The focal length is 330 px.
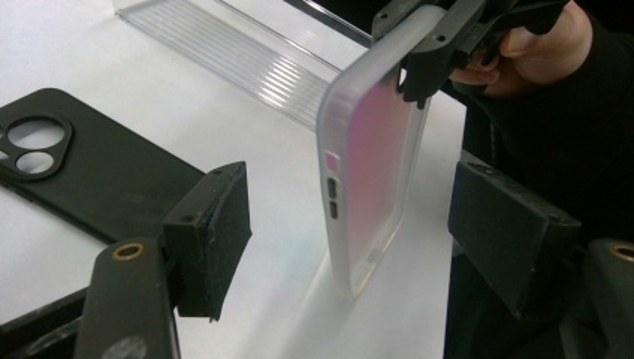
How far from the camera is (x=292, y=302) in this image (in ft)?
0.72

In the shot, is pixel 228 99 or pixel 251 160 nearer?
pixel 251 160

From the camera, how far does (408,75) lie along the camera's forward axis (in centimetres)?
11.0

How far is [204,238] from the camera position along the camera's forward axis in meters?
0.07

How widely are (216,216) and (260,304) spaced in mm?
153

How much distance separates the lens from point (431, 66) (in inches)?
4.23

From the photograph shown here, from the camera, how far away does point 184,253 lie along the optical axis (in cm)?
7.0

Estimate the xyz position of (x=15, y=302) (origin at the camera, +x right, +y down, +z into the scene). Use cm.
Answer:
(-15.5, 6.3, 16.6)

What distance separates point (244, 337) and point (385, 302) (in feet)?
0.35

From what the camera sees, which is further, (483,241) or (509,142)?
(509,142)

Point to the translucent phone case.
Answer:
(370, 159)

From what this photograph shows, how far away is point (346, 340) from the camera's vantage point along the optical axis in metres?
0.22

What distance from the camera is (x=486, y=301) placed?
278mm

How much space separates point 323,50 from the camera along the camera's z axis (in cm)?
43.4

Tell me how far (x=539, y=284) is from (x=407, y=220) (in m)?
0.24

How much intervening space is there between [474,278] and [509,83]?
0.18 meters

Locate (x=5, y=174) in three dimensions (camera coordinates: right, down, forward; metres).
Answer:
(-0.185, -0.003, 0.191)

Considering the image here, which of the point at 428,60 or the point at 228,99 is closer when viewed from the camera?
the point at 428,60
